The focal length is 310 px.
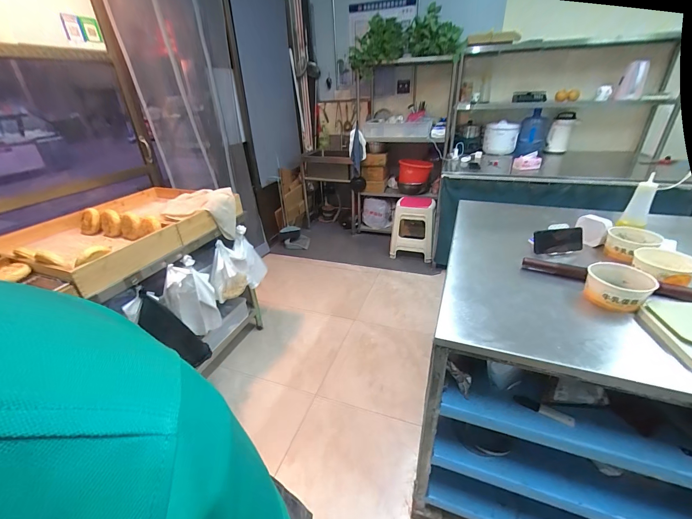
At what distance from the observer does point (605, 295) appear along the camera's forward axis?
2.426 feet

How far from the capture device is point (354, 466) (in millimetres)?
1271

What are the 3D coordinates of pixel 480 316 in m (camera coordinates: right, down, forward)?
(0.321, 0.136, 0.731)

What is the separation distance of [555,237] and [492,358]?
0.565m

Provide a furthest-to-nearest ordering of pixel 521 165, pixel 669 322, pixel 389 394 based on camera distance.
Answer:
pixel 521 165, pixel 389 394, pixel 669 322

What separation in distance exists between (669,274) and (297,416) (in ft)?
4.715

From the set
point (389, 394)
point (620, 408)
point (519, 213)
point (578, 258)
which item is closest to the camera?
point (620, 408)

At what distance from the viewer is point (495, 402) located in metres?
0.795

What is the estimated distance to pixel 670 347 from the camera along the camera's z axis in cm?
65.4

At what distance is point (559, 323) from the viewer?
71.3cm

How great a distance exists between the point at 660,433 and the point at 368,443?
987 millimetres

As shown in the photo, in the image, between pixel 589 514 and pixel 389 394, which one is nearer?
pixel 589 514

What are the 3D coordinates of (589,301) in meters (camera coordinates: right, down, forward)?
(0.626, 0.109, 0.787)

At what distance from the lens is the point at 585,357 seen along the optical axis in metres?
0.631

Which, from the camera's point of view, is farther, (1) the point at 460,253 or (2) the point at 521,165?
(2) the point at 521,165

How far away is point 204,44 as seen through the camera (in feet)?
7.161

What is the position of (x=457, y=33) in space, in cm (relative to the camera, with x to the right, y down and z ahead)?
(82.8, -167.8, 227.3)

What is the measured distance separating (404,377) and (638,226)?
3.931 feet

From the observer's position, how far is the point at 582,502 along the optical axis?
2.614 ft

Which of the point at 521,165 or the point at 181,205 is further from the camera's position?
the point at 521,165

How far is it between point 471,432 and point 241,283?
1225 mm

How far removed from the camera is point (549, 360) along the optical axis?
62.1 centimetres

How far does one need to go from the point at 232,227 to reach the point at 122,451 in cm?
159.9
